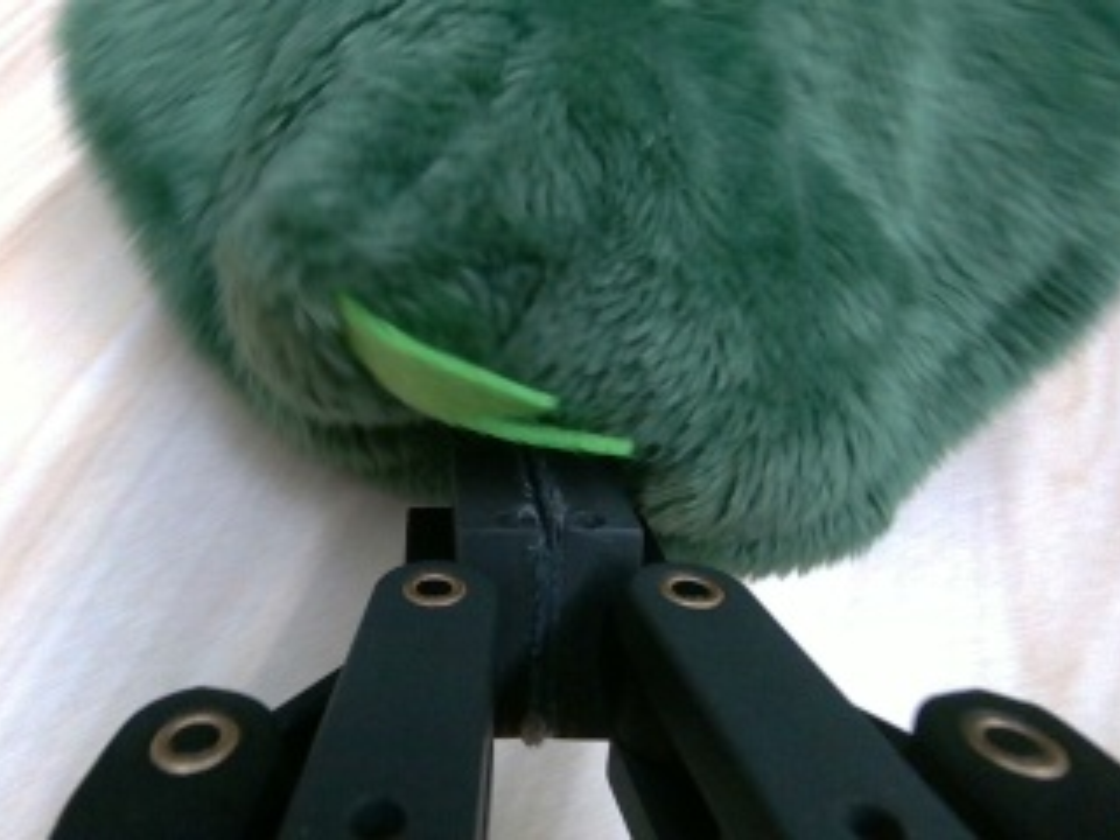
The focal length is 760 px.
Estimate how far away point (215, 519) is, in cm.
11.9
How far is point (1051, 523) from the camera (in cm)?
12.9
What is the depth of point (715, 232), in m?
0.093
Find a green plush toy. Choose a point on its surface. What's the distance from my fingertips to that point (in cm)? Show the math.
Where the fingertips would meet: pixel (512, 470), depth: about 11.4 cm
Green plush toy: pixel (701, 236), depth: about 9.3 cm
Ahead = object depth - fingertip depth = 9.3 - 11.4 = -2.1 cm
Right of the fingertips: about 2.1 cm
Down from the fingertips: about -3.0 cm
Distance = sqrt(ahead^2 + right^2 + down^2) = sqrt((-2.1)^2 + 2.1^2 + (-3.0)^2) = 4.2 cm
